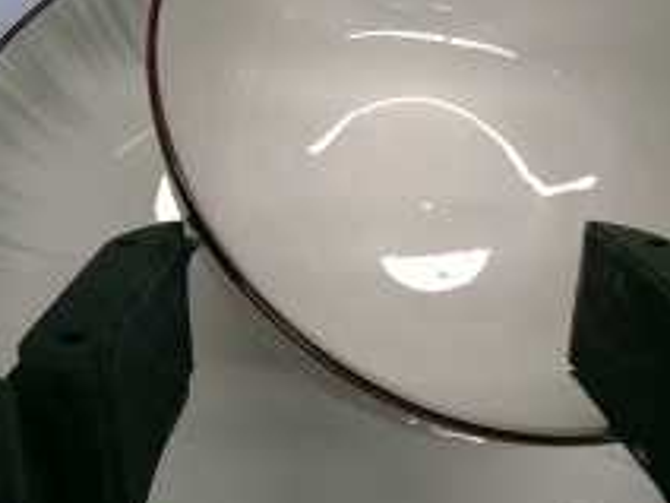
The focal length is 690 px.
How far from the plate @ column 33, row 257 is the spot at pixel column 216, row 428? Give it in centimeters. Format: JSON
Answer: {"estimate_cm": 5.4}
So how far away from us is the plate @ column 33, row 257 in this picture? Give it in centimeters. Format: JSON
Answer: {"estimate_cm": 14.6}
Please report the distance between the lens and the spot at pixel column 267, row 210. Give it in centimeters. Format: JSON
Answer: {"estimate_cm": 16.0}
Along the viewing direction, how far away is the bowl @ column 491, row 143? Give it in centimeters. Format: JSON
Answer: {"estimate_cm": 17.2}
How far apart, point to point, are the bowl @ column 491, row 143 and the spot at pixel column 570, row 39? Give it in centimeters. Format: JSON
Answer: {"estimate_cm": 3.0}
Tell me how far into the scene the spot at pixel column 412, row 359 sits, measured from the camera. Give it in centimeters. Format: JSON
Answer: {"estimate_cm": 16.0}
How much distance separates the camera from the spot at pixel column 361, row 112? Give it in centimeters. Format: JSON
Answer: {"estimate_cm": 16.7}
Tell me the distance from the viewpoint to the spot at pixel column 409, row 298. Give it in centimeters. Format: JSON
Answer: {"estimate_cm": 16.6}
